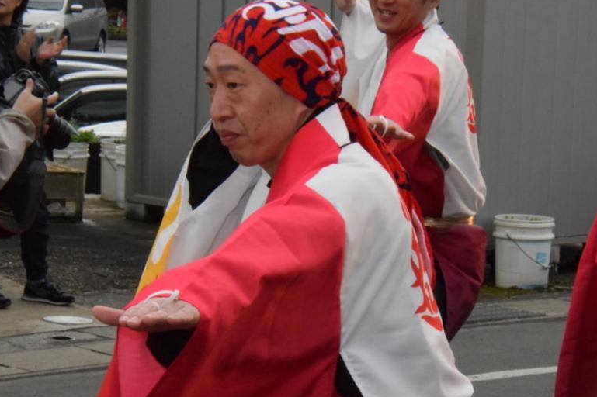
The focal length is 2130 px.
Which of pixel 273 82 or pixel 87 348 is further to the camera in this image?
pixel 87 348

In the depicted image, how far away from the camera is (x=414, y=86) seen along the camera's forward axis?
665 cm

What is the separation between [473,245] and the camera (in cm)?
726

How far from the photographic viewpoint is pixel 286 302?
361 centimetres

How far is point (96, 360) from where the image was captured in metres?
10.5

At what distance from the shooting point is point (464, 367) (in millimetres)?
10688

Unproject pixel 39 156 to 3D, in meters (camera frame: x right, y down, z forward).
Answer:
(-0.86, -0.14, 7.07)

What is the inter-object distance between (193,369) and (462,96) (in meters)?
3.78

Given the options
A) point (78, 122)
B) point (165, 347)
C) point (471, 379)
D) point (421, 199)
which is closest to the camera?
point (165, 347)

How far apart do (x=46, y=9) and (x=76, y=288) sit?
100 feet

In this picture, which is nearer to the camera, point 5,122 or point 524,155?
point 5,122

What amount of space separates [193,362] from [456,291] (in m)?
3.79

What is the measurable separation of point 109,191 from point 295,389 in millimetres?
16297

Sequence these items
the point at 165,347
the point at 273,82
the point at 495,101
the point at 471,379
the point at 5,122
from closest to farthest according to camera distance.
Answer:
the point at 165,347
the point at 273,82
the point at 5,122
the point at 471,379
the point at 495,101

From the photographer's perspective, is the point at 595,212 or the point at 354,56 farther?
the point at 595,212

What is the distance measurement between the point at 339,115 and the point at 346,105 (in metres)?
0.11

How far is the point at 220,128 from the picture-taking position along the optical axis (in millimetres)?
4103

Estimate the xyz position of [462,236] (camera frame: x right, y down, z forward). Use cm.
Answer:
(56, 13, 723)

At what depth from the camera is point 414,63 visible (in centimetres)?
682

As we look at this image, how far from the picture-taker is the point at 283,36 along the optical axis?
4.00 m

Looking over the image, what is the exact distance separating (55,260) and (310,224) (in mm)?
11157

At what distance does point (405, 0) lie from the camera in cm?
703

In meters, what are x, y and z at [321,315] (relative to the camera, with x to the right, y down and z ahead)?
(0.04, 0.21, 3.72)
